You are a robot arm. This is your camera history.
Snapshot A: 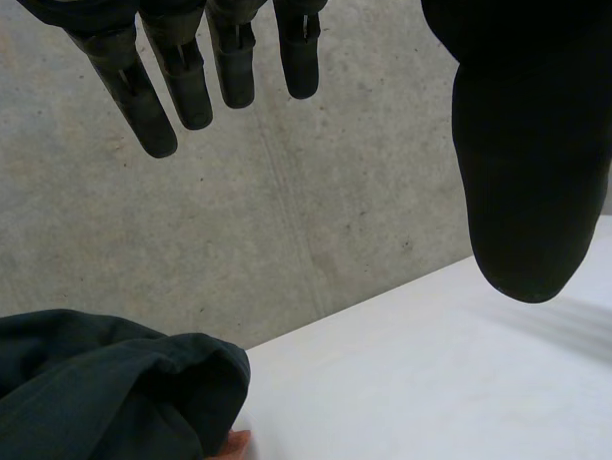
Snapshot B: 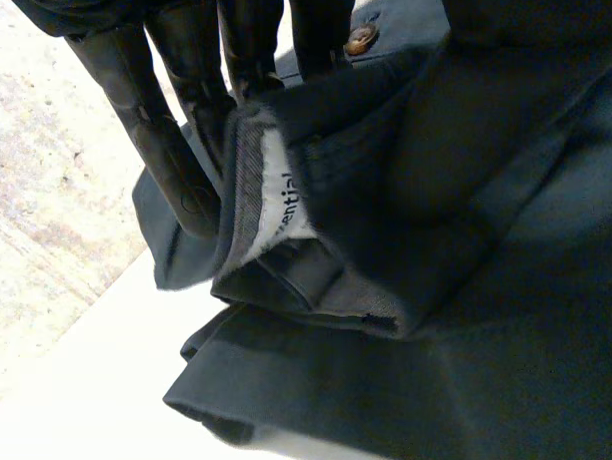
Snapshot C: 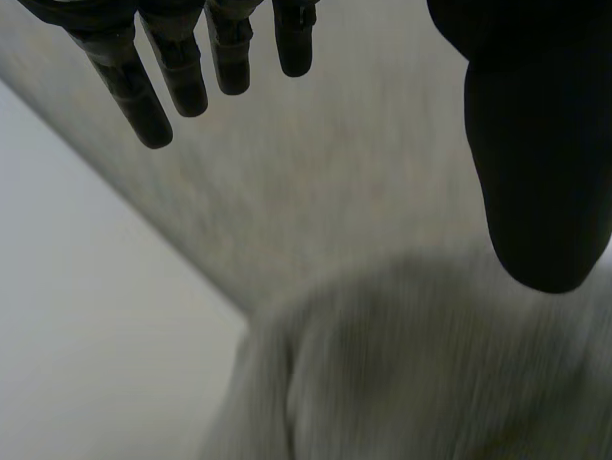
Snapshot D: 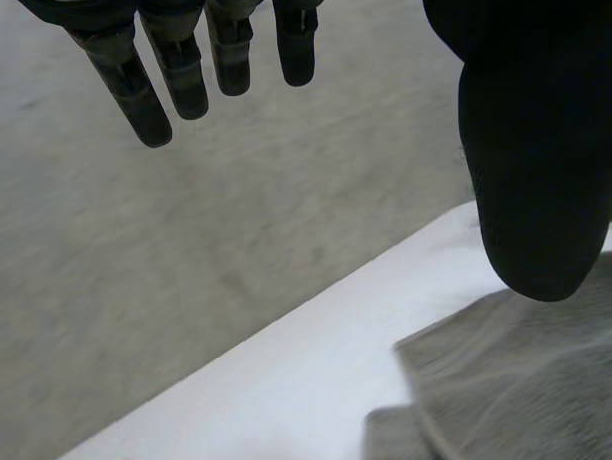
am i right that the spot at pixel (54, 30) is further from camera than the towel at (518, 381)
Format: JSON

{"answer": true}

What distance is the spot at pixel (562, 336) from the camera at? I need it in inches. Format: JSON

{"answer_in": 13.8}

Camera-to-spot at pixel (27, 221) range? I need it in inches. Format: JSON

{"answer_in": 22.6}

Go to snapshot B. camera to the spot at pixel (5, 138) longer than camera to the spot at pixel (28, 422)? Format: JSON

{"answer": true}

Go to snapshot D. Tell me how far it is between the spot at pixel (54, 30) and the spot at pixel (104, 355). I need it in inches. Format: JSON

{"answer_in": 20.0}

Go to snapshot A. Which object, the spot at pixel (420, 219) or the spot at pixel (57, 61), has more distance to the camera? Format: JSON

{"answer": "spot at pixel (420, 219)"}

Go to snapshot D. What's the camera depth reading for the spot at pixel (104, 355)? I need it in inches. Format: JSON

{"answer_in": 24.0}

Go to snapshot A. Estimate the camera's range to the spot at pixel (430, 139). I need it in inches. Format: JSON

{"answer_in": 31.8}

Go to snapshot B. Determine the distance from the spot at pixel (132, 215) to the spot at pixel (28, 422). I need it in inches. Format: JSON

{"answer_in": 13.0}

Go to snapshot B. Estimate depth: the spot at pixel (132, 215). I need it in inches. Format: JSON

{"answer_in": 24.3}

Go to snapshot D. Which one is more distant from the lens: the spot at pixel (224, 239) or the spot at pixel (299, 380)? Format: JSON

{"answer": "spot at pixel (224, 239)"}

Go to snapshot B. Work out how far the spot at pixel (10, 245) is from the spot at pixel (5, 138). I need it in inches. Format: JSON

{"answer_in": 5.7}

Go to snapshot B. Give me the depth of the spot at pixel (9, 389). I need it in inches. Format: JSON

{"answer_in": 19.8}

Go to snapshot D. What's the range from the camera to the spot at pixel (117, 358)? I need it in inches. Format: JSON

{"answer_in": 24.3}

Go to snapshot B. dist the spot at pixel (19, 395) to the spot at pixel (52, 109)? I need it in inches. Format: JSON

{"answer_in": 15.0}

